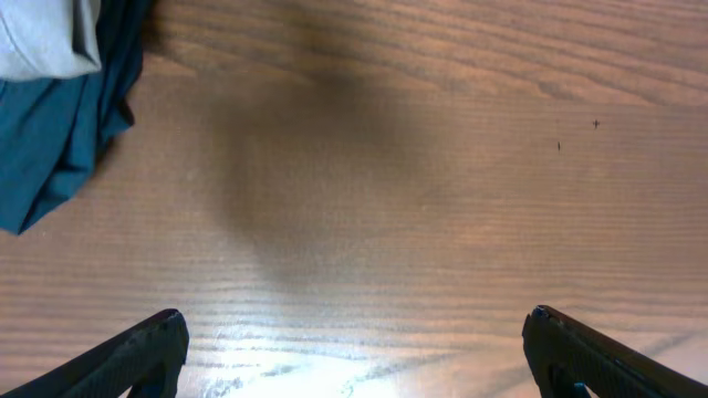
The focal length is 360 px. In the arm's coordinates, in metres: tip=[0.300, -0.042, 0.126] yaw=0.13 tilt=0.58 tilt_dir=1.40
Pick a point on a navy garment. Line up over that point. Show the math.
Navy garment: at (55, 122)
Spot straight below the gripper: (313, 272)
Error right in the picture ≈ -0.131 m
Error up in the picture ≈ 0.077 m
Picture right, in the arm's axes = (cos(yaw), sin(yaw)) = (cos(0.13), sin(0.13)) = (0.992, 0.130)
Picture up, in the arm's axes = (-sin(yaw), cos(yaw)) = (-0.130, 0.992)
Move = error right × picture right + error up × picture up = -0.131 × (0.992, 0.130) + 0.077 × (-0.130, 0.992) = (-0.140, 0.059) m
Target = tip + move = (0.300, -0.042) + (-0.140, 0.059) = (0.160, 0.017) m
Length of the move = √((-0.140)² + 0.059²) = 0.152 m
Lined up to begin with (within 0.02 m)? 0.152 ≥ 0.02, so no
